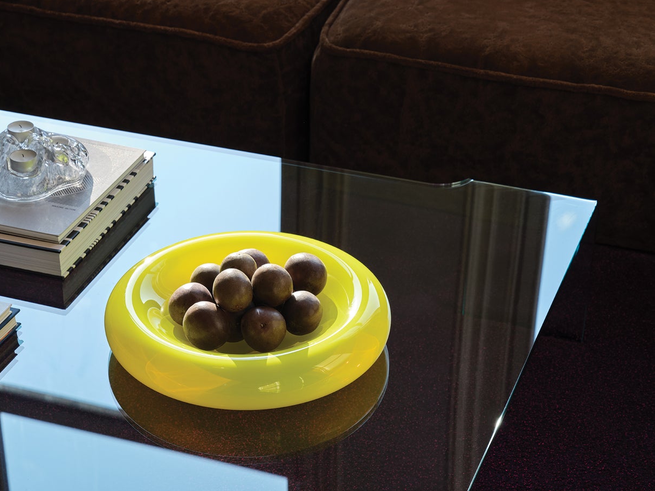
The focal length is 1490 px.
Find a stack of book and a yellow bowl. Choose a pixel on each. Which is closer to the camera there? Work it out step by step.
Stack of book: pixel (37, 220), depth: about 201.3 cm
Yellow bowl: pixel (236, 362), depth: about 172.7 cm
Depths: 172.7 < 201.3
Closer: yellow bowl
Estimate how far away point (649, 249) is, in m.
2.65
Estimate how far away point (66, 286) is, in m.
2.00
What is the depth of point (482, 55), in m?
2.52
